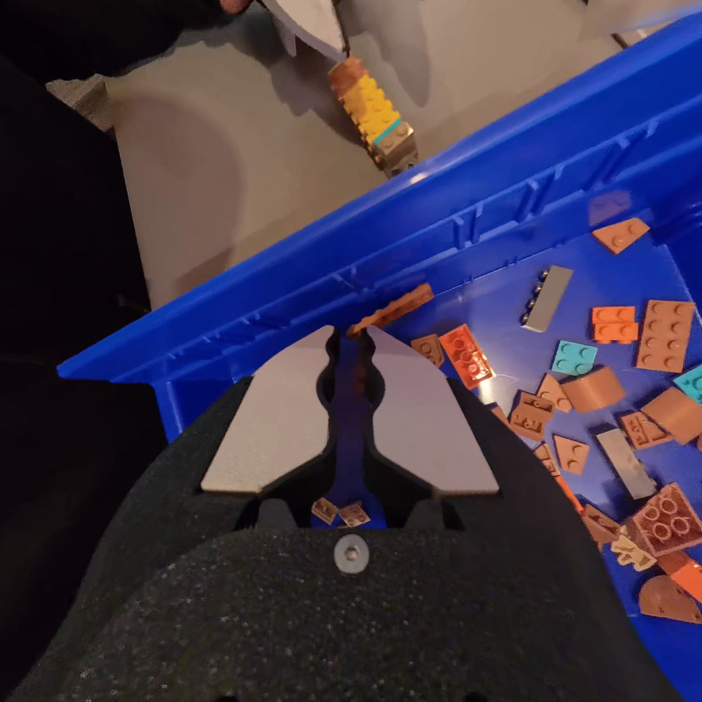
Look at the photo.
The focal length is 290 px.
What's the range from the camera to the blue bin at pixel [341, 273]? Around 113 mm
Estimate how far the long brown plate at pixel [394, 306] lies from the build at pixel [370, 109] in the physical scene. Around 104 mm
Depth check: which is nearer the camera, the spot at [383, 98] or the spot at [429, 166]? The spot at [429, 166]
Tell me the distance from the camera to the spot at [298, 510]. Around 73 mm
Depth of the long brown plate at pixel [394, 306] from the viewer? Around 152 mm
